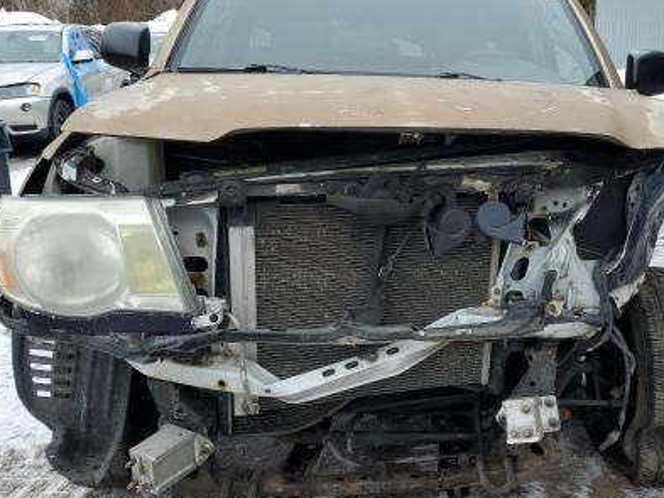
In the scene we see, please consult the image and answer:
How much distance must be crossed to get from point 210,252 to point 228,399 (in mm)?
504

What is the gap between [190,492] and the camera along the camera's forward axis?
96.5 inches

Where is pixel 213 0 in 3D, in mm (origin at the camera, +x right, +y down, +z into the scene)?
(-502, -1060, 3424)

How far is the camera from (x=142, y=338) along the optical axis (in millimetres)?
2104

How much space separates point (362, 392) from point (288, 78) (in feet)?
3.25

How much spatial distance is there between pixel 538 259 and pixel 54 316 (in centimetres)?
131

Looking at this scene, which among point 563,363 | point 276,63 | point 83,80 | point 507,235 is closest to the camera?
point 507,235

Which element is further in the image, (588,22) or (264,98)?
(588,22)

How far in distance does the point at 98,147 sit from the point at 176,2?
3326cm

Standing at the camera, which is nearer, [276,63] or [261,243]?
[261,243]

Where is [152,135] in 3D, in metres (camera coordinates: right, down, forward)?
(-0.44, -0.28, 1.98)

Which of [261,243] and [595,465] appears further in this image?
[595,465]

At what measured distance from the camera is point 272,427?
7.99 ft

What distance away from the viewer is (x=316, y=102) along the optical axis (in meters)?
2.08

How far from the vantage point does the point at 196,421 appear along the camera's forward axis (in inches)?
91.3

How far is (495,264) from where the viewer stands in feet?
7.46

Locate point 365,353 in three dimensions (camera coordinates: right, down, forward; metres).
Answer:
(0.09, 0.29, 2.20)

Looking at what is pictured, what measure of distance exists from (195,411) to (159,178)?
678 mm

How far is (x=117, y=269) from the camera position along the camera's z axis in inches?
80.9

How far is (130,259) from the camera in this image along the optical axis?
2.05m

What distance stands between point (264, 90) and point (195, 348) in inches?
29.0

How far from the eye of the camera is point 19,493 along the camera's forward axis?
116 inches

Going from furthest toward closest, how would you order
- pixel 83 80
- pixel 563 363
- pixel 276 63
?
pixel 83 80
pixel 276 63
pixel 563 363
